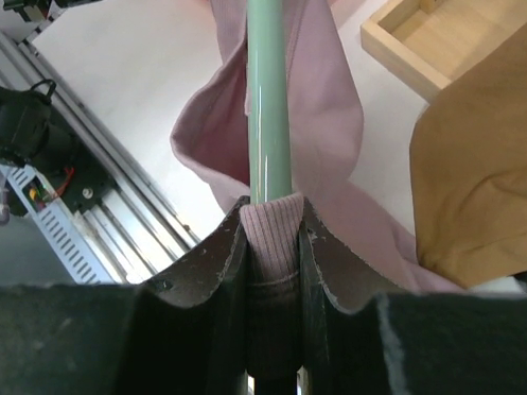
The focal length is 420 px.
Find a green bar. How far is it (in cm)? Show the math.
Position in the image: (268, 121)
Edges: (248, 44), (284, 42)
Span in the image = √((284 − 248)² + (44 − 42)²) = 36 px
Real span ≈ 1.1 cm
Depth = focal length × real span ÷ span in the image = 420 × 1.1 ÷ 36 = 12.8 cm
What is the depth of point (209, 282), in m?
0.074
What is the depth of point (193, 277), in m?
0.077
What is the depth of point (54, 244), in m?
0.552
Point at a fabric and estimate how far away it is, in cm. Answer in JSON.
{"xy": [517, 148], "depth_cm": 38.5}
